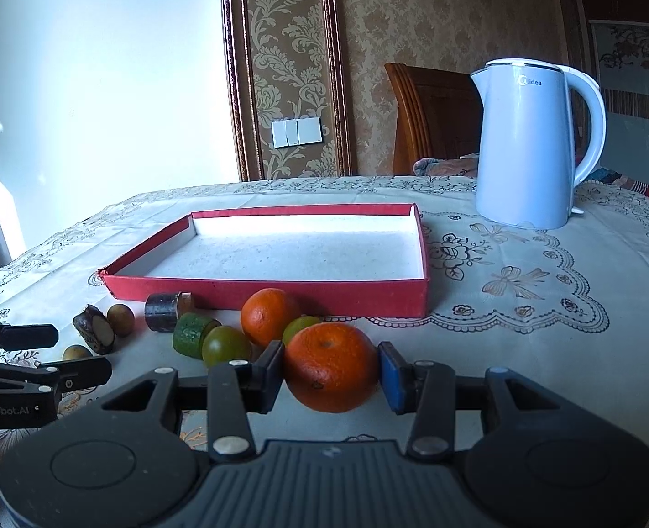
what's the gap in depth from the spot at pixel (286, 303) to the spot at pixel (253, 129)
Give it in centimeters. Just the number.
80.1
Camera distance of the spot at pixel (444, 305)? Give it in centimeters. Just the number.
26.8
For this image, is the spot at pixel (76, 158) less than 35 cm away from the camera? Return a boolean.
false
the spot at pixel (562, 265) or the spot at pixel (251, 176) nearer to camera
spot at pixel (562, 265)
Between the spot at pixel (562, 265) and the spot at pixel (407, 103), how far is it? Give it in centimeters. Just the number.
110.1
